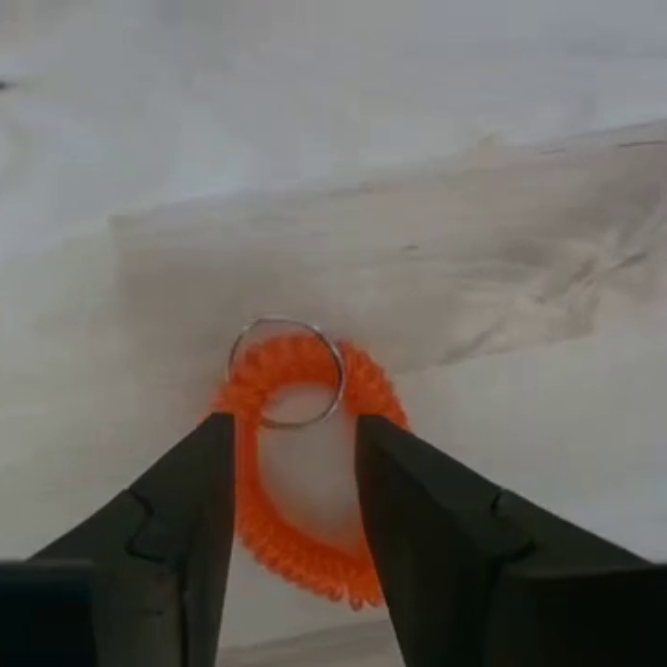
Operator: The orange spring keychain at (291,360): still ahead of the fingertips after they advance 0.4 inches in the direction they face? Return a boolean.
Robot: True
